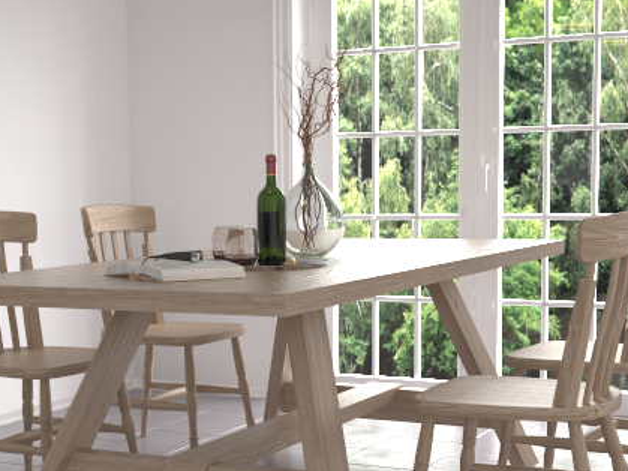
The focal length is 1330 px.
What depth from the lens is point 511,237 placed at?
5.69 meters

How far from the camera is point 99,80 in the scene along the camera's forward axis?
5.97 meters

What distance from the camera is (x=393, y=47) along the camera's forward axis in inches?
231

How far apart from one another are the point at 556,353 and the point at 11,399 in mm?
2408

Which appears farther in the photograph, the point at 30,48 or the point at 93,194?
the point at 93,194

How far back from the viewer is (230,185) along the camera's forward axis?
19.6 ft

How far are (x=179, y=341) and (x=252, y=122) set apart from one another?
1722mm

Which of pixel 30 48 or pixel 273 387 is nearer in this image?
pixel 273 387

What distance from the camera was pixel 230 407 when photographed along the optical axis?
5718 millimetres

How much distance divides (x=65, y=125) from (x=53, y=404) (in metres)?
1.21

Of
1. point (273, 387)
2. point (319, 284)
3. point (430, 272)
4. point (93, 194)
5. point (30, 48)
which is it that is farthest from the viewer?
point (93, 194)

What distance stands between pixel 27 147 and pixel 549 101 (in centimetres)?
215

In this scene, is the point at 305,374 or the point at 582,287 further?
the point at 305,374

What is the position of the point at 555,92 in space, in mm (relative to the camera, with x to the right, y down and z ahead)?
(974, -577, 5590)

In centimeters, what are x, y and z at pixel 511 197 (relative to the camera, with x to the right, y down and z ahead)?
(82, -15, 568)

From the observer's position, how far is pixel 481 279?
573 cm

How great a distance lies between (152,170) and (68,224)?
575 millimetres

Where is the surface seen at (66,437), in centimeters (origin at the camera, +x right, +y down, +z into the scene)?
(-67, 54, 352)

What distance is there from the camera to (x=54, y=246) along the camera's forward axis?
565 cm

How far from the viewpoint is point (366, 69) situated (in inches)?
233

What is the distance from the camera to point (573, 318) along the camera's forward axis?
120 inches

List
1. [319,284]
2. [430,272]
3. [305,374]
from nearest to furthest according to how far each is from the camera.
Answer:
[319,284], [305,374], [430,272]

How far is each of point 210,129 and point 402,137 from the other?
2.82ft
